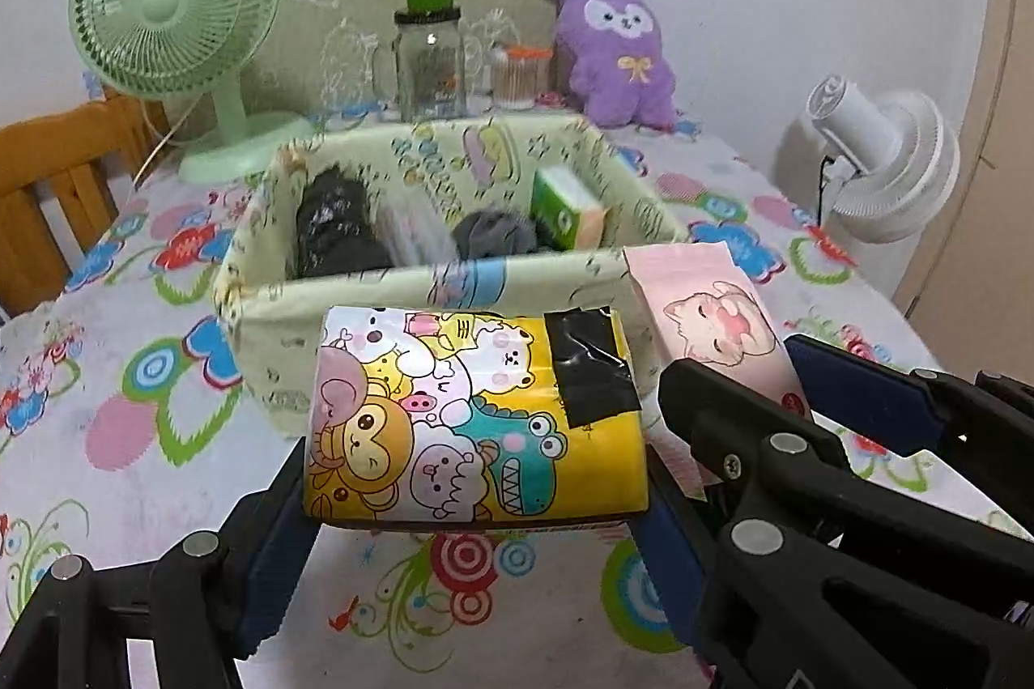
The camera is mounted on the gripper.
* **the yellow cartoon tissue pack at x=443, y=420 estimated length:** 0.072 m
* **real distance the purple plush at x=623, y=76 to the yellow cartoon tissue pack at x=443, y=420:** 0.526 m
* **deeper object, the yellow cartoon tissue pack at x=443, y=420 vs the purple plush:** the purple plush
